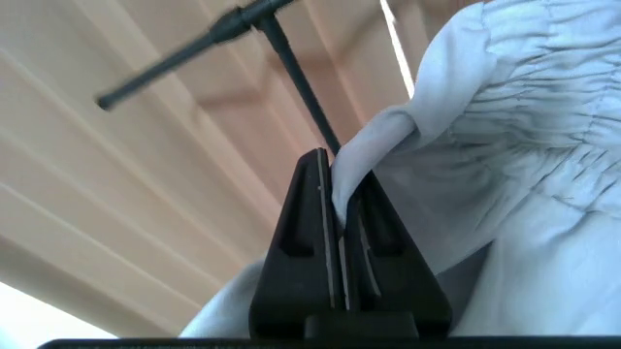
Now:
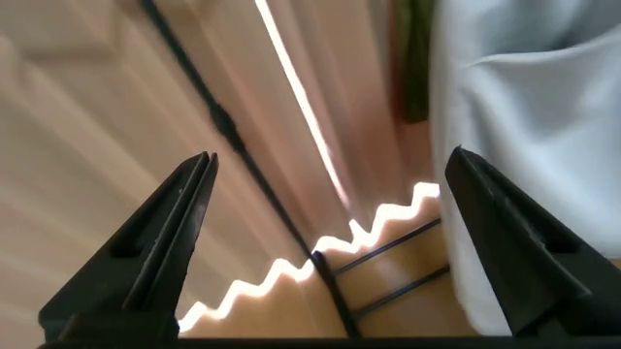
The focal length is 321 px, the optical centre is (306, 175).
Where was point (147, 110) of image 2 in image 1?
[281, 142]
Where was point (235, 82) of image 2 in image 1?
[361, 121]
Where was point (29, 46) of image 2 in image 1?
[201, 95]
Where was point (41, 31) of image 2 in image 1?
[210, 83]
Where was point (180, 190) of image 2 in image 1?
on the gripper
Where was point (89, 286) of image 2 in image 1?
on the gripper
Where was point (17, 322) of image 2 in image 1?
[166, 292]
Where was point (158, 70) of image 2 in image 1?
[294, 113]
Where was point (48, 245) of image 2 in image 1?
[192, 242]
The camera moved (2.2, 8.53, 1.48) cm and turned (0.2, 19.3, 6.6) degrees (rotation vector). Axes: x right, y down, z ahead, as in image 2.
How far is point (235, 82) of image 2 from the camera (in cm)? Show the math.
In image 1: (361, 121)
Lens distortion: small
Corrected for the turn = (361, 121) rotated by (-0.2, -19.3, -6.6) degrees = (245, 122)
Shift in y = 122 - 82 = 40 px
Pixels from centre = 122 - 175 = -53 px
Depth = (focal length * move down - pixels from centre * move ahead) / shift = (321 * 8.53 - (-53) * 1.48) / 40 = (2738.13 - (-78.44)) / 40 = 2816.57 / 40 = 70.4 cm
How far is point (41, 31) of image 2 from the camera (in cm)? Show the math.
In image 1: (210, 83)
Lens distortion: small
Corrected for the turn = (210, 83) rotated by (-0.2, -19.3, -6.6) degrees = (61, 88)
Shift in y = 88 - 31 = 57 px
Pixels from centre = 88 - 175 = -87 px
Depth = (focal length * move down - pixels from centre * move ahead) / shift = (321 * 8.53 - (-87) * 1.48) / 57 = (2738.13 - (-128.76)) / 57 = 2866.89 / 57 = 50.3 cm
